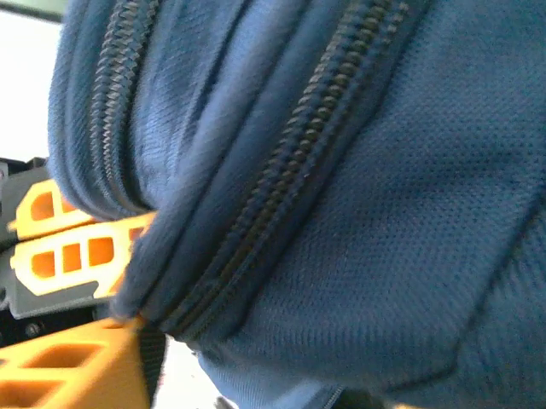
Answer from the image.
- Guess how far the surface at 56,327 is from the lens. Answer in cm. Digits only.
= 11.1
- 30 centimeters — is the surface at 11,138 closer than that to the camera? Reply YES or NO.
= NO.
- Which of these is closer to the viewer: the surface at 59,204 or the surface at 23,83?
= surface at 59,204
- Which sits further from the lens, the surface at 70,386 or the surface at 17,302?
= surface at 17,302
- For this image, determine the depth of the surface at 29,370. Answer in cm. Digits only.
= 6.1
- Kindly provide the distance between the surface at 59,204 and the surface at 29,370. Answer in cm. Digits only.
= 6.4
